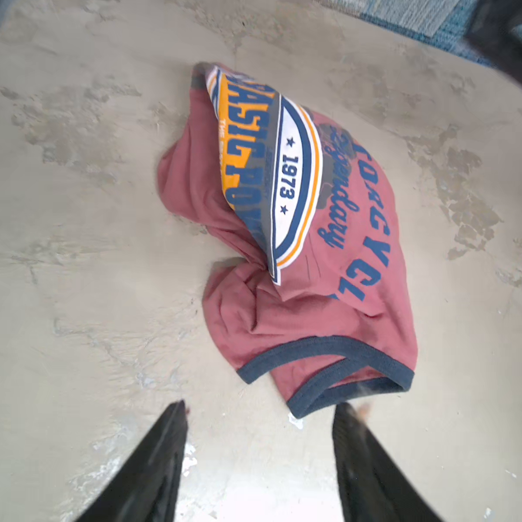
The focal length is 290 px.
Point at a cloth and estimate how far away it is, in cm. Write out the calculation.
Pixel: (265, 172)
Edges: (231, 70), (351, 397)
Size in the image = √((351 − 231)² + (397 − 70)²) = 348 px
True size ≈ 30.6 cm
Depth = focal length × true size / size in the image = 290 × 30.6 / 348 = 25.5 cm
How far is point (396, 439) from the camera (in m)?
0.302
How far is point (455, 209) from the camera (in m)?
0.400
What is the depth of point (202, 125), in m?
0.272
